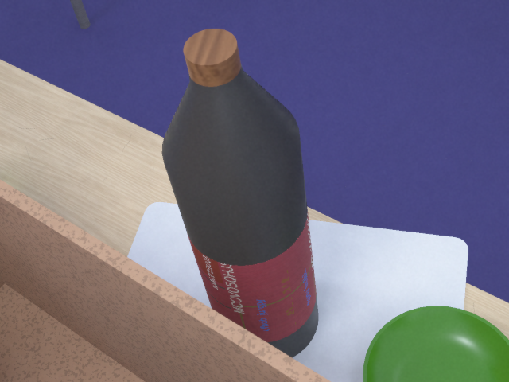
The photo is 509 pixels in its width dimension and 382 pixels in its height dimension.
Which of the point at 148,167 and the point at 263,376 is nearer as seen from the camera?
the point at 263,376

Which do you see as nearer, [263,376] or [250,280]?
[263,376]

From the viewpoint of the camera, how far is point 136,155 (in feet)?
2.615

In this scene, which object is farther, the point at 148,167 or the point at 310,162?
the point at 310,162

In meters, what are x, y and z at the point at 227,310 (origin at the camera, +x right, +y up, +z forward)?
(-0.020, -0.091, 0.571)

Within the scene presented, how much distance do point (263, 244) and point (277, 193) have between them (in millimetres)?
46

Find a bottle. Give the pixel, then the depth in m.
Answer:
[243,196], 0.450 m

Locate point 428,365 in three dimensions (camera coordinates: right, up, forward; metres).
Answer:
(0.141, -0.141, 0.610)

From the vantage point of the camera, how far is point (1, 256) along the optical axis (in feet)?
2.053

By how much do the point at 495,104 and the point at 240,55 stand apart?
24.18 inches

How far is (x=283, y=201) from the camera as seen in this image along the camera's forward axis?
474 mm

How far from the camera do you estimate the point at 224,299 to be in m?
0.558

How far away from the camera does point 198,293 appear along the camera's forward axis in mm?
681

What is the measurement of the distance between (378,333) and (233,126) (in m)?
0.263

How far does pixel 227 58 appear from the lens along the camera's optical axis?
407mm

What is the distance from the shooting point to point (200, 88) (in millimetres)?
422

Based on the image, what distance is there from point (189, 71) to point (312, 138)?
4.097 ft

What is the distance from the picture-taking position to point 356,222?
4.942 ft
